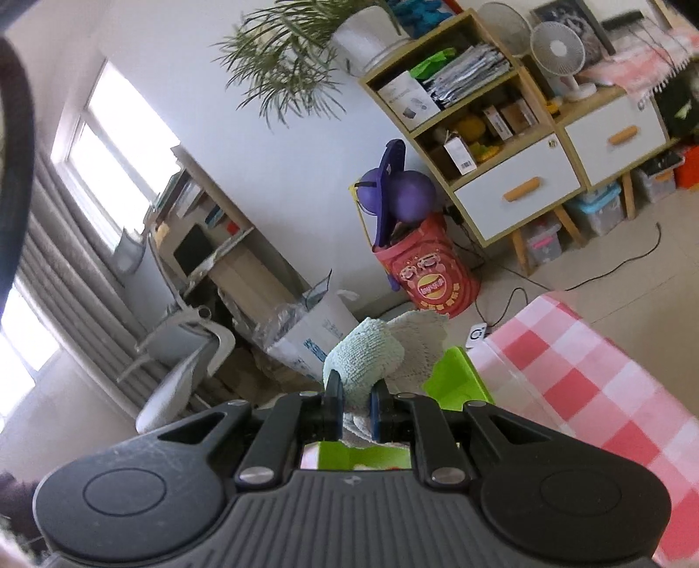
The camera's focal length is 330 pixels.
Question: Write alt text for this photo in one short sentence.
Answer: A black gripper holds a pale cloth above a bright green container in a tilted view of a home room.

Question: The green bin at (454, 378) is how far from the camera? (Unit: inches) A rough figure will do. Just the number.
Answer: 17

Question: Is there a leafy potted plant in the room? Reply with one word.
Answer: Yes

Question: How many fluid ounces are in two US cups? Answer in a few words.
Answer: 16 fluid ounces

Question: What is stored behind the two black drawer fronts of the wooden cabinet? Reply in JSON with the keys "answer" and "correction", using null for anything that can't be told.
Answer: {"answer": null, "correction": "The drawer fronts are white, not black, and they are closed, so their contents can't be seen."}

Question: I'd like to know the distance between the green bin at (454, 378) and the surface at (118, 341). (Unit: inches) A rough figure will do. Just the number.
Answer: 65

Question: distance camera the pale green towel at (367, 360)
(Unit: inches) A rough figure will do. Just the number.
Answer: 5

